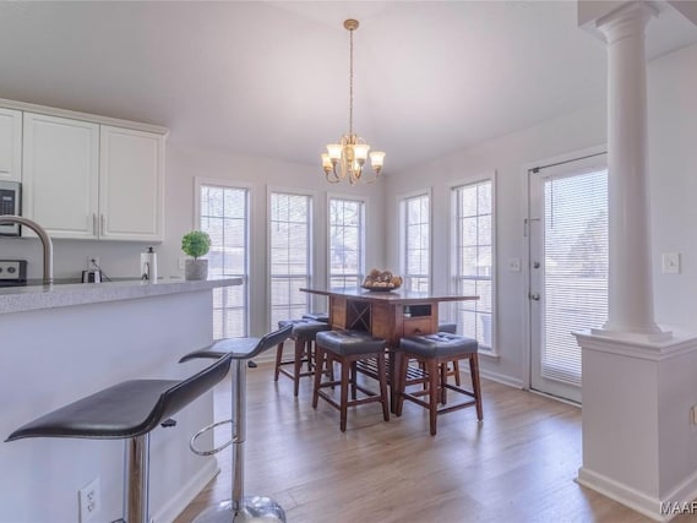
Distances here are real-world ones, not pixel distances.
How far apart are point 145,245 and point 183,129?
121 cm

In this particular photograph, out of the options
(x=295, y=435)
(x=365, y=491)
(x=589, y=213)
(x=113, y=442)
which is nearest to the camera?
(x=113, y=442)

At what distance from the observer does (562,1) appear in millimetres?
2479

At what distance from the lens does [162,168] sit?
3.58m

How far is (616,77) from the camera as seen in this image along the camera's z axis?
209 cm

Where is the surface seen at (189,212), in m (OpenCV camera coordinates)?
(-1.70, -0.52, 4.14)

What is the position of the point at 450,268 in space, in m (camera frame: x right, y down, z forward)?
(1.16, 0.08, 4.43)

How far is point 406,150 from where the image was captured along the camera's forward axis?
4616 millimetres

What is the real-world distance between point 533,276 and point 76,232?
13.0ft

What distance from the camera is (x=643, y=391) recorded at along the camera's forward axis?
6.17 ft

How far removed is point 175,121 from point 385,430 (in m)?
3.31

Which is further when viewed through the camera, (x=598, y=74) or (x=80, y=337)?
(x=598, y=74)

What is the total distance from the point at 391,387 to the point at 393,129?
2.73 metres

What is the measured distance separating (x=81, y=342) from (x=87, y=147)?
257cm

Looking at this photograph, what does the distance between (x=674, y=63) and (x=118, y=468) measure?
364 cm

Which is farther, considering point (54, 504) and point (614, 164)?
point (614, 164)

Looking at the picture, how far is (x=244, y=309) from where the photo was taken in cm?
449

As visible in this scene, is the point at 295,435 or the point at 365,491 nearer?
the point at 365,491

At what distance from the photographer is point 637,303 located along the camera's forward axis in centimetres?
201

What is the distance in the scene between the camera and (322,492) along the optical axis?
200 cm

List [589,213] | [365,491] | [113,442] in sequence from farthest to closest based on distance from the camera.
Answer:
1. [589,213]
2. [365,491]
3. [113,442]

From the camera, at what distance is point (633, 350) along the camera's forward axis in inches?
75.1

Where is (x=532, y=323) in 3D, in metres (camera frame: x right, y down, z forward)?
(1.69, 0.57, 3.59)
